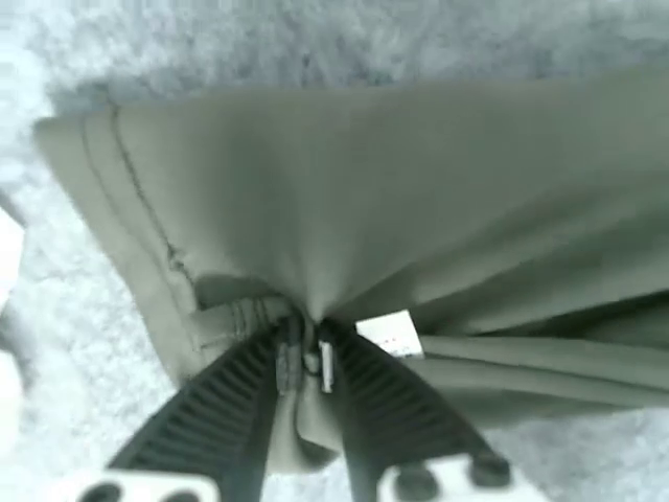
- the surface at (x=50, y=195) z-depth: 5in
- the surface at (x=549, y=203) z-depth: 5in
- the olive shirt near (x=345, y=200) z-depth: 5in
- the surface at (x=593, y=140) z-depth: 5in
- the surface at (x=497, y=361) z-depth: 6in
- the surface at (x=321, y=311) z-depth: 5in
